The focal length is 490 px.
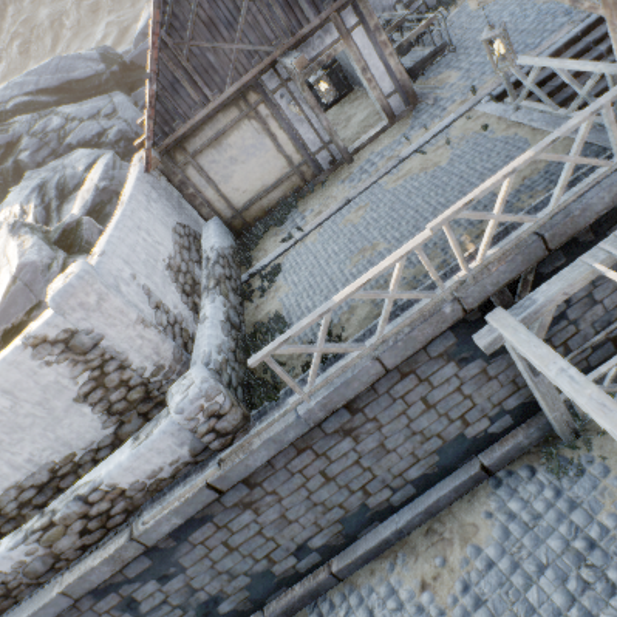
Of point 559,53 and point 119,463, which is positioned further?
point 559,53

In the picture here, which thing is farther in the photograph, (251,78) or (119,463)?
(251,78)

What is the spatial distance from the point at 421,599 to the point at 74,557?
5460mm

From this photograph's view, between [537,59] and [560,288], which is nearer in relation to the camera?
[560,288]

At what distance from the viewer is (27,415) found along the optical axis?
300 inches

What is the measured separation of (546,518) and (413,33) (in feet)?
36.4

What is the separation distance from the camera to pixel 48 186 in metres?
19.6

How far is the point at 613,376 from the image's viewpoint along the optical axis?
7887 mm

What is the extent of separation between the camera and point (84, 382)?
759 cm

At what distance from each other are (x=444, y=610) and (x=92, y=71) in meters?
29.3

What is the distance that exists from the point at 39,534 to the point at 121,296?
12.4 feet

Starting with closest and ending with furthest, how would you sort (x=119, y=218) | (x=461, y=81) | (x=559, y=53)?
1. (x=119, y=218)
2. (x=559, y=53)
3. (x=461, y=81)

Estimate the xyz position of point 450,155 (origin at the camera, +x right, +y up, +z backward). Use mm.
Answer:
(2774, 3027, -9543)

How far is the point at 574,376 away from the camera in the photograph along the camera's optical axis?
18.5ft

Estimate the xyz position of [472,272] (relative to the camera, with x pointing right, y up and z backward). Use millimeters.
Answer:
(2294, 528, -7004)

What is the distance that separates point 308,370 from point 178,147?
6.19 meters

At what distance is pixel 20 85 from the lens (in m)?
25.9

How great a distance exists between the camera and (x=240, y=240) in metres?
12.3

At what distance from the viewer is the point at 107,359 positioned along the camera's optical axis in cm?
749

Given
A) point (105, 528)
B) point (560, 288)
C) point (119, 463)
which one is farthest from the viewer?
point (105, 528)

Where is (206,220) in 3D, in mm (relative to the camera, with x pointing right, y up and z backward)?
(-2490, 2174, -11799)

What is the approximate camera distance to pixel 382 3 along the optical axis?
15.2 metres

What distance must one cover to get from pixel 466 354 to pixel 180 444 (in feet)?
14.9
